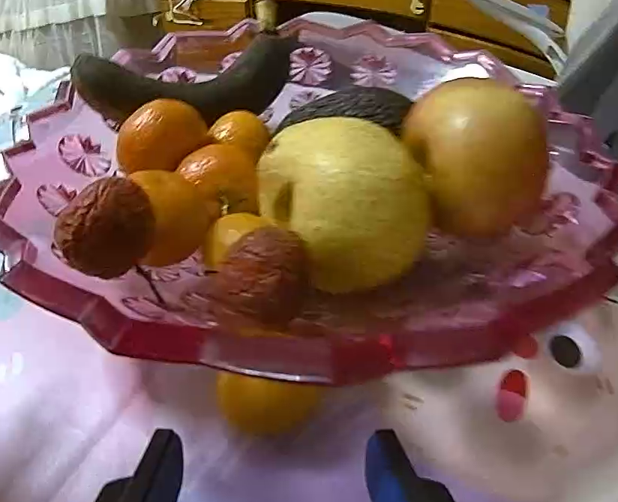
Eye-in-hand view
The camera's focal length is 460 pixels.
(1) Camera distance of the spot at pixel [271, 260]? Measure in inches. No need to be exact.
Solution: Close to 5 in.
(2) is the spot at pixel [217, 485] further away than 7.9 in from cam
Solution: no
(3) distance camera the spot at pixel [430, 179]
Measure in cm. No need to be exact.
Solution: Roughly 17 cm.
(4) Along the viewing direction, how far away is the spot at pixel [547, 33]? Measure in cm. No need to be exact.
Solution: 76 cm, roughly.
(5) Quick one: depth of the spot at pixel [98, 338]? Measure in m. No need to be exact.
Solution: 0.09 m.
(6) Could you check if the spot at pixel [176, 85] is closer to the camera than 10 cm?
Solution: no
